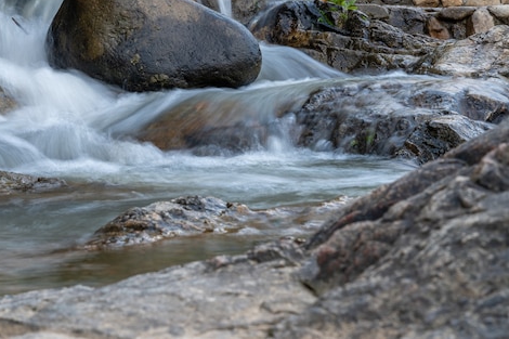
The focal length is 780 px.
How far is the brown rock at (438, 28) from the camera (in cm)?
876.6
